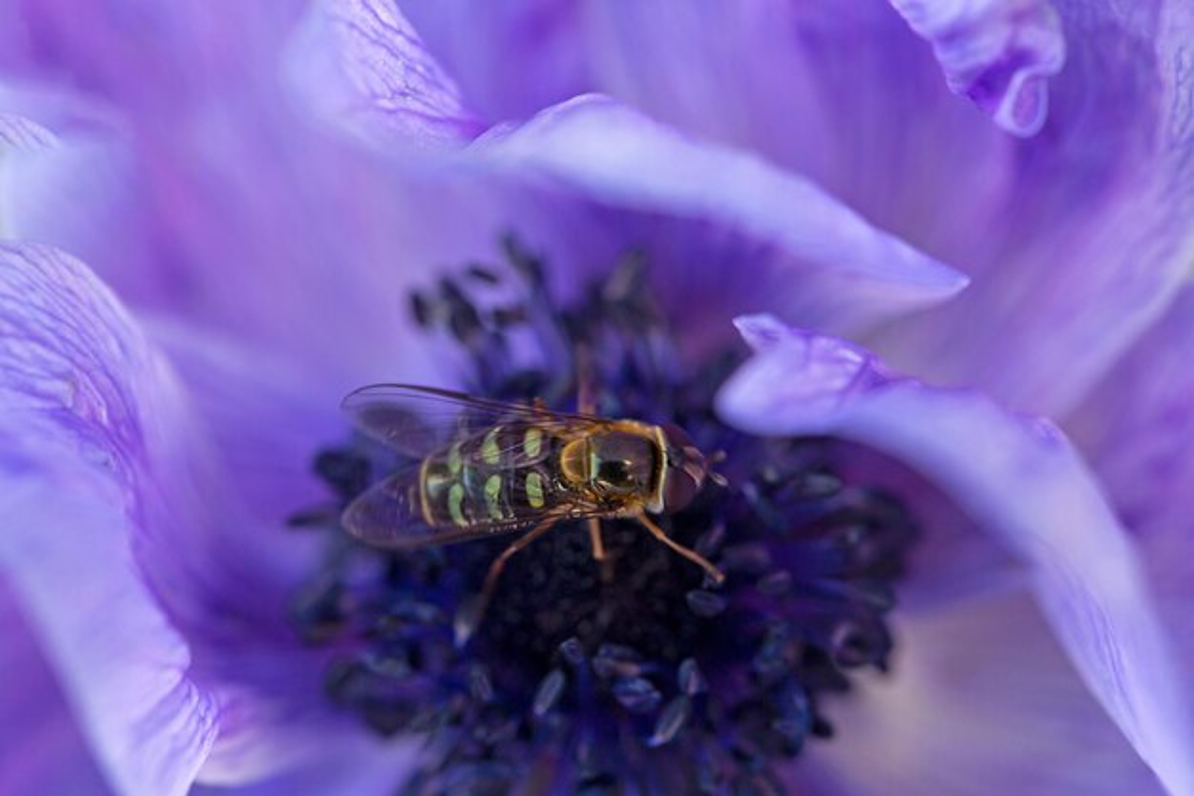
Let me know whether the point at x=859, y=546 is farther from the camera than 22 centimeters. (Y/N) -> N.
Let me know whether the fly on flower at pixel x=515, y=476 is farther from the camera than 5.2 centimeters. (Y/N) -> Y.
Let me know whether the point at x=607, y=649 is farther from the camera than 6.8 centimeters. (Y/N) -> Y.
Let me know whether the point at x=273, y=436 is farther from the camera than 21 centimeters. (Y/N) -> N.
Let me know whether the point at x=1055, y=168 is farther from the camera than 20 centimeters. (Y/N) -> N.
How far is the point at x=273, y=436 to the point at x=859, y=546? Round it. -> Approx. 2 centimeters.
